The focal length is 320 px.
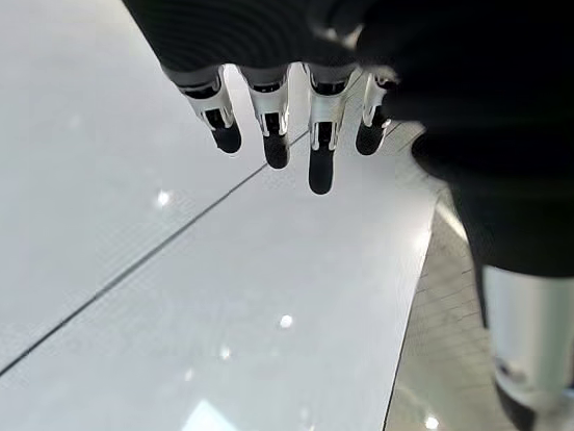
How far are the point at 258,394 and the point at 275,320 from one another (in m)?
0.124

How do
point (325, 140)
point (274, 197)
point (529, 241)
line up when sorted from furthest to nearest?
point (274, 197) > point (325, 140) > point (529, 241)

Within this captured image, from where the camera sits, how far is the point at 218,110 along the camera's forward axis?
17.9 cm

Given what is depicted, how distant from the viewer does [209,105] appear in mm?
174

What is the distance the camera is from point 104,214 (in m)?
0.505

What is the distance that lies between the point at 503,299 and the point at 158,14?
0.131m

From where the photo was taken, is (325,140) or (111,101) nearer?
(325,140)

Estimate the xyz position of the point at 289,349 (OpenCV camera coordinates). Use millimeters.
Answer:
(6, 247, 593)

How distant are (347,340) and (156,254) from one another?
428 millimetres

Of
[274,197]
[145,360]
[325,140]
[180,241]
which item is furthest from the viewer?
[274,197]

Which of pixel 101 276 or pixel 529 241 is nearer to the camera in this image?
pixel 529 241

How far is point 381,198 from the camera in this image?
0.988m

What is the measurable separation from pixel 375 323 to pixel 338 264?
0.167 m

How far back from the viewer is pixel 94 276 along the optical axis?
0.461m

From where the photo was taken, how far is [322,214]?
80.2 cm

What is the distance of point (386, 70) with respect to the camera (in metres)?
0.079

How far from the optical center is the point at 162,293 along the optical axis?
503 millimetres

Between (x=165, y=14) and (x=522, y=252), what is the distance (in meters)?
0.106

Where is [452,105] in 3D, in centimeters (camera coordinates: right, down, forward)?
(3.7, -2.4, 7.1)

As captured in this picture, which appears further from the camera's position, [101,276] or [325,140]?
[101,276]

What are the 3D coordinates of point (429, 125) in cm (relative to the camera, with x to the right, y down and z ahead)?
(3.6, -2.3, 8.1)

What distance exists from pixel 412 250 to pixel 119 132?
0.823m

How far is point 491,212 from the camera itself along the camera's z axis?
81 millimetres
